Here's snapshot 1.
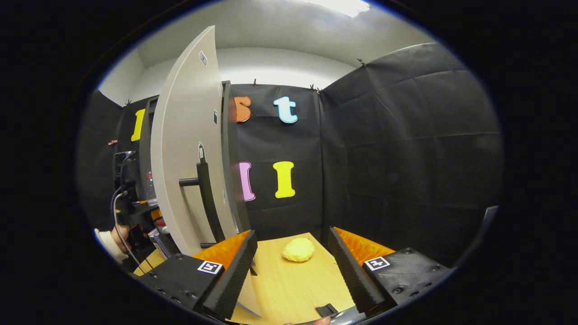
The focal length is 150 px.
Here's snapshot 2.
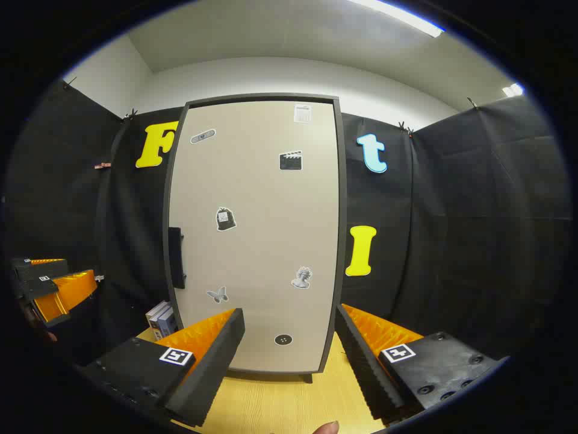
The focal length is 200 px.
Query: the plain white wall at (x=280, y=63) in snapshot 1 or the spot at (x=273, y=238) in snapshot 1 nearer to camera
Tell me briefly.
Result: The spot at (x=273, y=238) in snapshot 1 is closest.
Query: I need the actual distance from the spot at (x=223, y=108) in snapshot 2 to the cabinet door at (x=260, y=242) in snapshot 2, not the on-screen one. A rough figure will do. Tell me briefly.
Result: 13 inches
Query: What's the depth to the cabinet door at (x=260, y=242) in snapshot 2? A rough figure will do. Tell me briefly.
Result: It's roughly 13 inches from the lens.
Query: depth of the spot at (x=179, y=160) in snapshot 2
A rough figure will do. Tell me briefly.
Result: The depth is 13 inches.
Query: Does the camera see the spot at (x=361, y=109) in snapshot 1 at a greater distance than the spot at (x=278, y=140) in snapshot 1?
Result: No.
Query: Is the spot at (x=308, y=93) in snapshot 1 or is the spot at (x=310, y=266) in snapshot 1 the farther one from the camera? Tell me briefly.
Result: Looks like the spot at (x=308, y=93) in snapshot 1.
